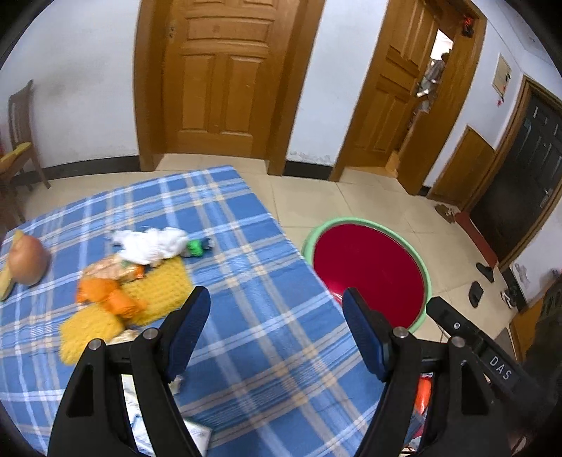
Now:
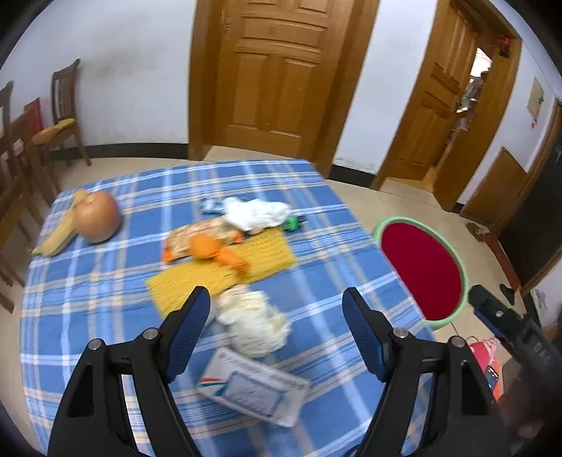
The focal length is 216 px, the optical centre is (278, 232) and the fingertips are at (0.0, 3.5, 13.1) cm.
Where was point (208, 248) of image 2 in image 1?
[98, 294]
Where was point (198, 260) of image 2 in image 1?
[97, 303]
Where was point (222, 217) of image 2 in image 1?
[120, 252]
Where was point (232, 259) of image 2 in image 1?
[118, 303]
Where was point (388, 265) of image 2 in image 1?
[320, 283]
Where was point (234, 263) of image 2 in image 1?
[119, 308]
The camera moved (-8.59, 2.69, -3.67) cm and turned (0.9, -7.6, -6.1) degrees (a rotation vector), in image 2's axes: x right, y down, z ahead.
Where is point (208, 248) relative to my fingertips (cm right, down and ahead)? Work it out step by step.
Match in image 1: (98, 294)
Lens distortion: too large to triangulate
Depth: about 19.8 cm
Right of the camera: about -6.6 cm
Down from the camera: about 1.5 cm
Offset = (right, down, depth) - fingertips = (-6.6, 1.5, 19.8) - (0.0, 3.5, 13.1) = (-6.6, -2.0, 6.7) cm
Would closing now pinch that exact spot? no
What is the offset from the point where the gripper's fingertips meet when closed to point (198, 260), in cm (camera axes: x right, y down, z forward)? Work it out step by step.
Match in image 1: (97, 303)
Lens distortion: too large to triangulate
Depth: about 21.6 cm
Right of the camera: about -8.4 cm
Down from the camera: about 2.9 cm
Offset = (right, down, depth) - fingertips = (-8.4, 2.9, 21.6) - (0.0, 3.5, 13.1) = (-8.4, -0.6, 8.5) cm
Would closing now pinch that exact spot? no
